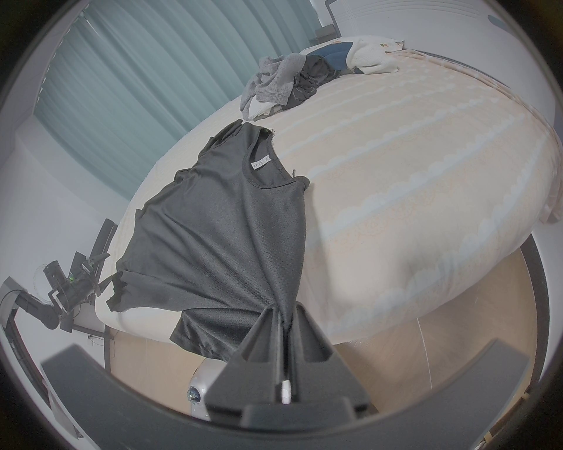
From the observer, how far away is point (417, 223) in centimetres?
9.8

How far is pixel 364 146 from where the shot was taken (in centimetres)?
16.2

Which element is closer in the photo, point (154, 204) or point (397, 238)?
point (397, 238)

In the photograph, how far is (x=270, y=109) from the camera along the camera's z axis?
327mm

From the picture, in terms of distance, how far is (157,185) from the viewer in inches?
21.74

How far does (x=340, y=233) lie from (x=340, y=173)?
74 millimetres

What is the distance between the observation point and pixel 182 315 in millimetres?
147

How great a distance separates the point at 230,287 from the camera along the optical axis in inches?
5.37

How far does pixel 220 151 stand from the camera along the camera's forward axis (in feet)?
1.031

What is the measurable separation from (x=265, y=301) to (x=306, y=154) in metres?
0.188

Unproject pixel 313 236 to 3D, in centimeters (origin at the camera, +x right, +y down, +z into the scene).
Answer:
(3.0, 1.0, 13.6)

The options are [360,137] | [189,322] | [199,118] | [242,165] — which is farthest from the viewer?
[199,118]

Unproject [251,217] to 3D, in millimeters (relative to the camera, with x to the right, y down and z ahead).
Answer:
(-30, -9, 155)

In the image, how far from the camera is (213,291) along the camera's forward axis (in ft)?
0.471

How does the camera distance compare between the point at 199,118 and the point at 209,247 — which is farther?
the point at 199,118

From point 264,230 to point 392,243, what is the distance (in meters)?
0.110

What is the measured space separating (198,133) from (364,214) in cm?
96.5

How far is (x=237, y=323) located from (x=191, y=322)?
70 mm

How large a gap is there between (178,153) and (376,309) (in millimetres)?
1000

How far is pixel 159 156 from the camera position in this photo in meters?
1.447

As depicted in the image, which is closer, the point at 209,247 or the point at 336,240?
the point at 336,240

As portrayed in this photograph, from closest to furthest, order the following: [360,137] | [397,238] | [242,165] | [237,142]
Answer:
[397,238], [360,137], [242,165], [237,142]

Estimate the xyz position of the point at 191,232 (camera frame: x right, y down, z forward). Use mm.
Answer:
(-129, 10, 201)
